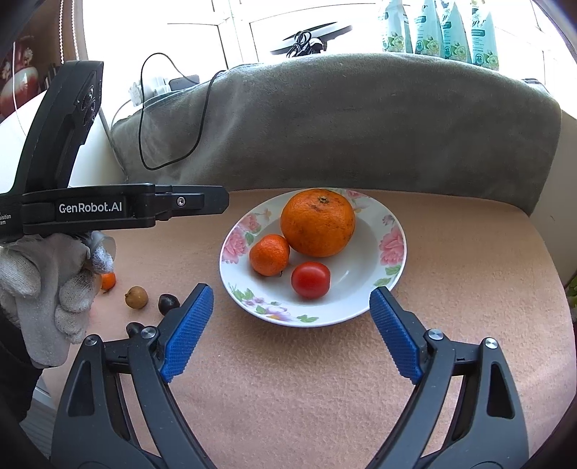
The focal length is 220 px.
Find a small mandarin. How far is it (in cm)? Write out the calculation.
Position in the image: (269, 254)
Edge pixels: (269, 234), (269, 276)
Size in the image = 276 - 234 = 42 px
Actual size ≈ 4.0 cm
Depth = focal length * actual size / size in the image = 220 * 4.0 / 42 = 21.0 cm
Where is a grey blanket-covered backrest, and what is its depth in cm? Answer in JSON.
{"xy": [361, 126], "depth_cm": 22.2}
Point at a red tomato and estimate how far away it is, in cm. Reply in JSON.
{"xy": [310, 280], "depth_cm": 17.8}
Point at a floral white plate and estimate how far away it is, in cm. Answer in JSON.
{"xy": [391, 248], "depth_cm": 18.7}
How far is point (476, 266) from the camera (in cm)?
16.6
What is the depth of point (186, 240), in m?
0.295
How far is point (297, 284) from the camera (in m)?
0.180
